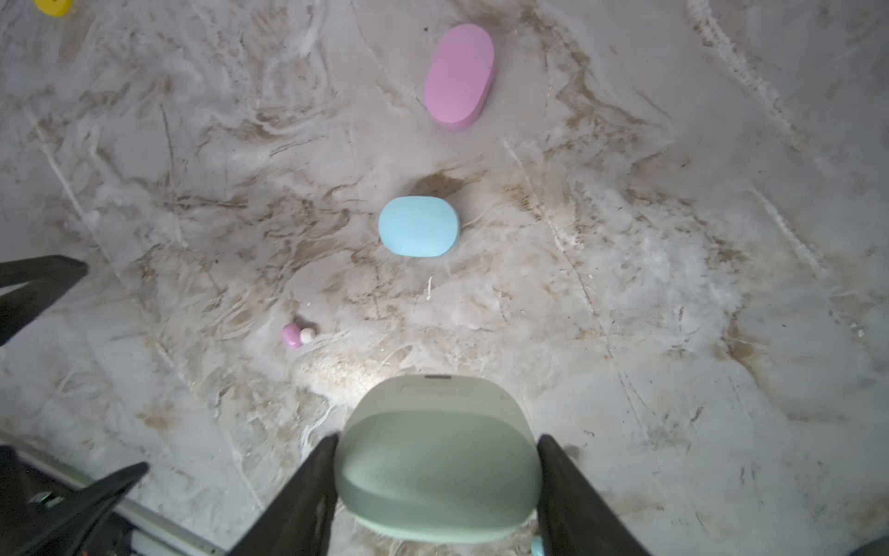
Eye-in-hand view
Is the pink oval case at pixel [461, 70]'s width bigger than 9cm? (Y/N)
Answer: N
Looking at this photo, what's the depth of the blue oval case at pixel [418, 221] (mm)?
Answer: 222
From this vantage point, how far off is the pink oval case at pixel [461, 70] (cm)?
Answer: 20.7
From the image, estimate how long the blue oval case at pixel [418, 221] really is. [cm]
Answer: 5.9
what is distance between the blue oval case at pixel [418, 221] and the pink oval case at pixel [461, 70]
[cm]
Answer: 9.7
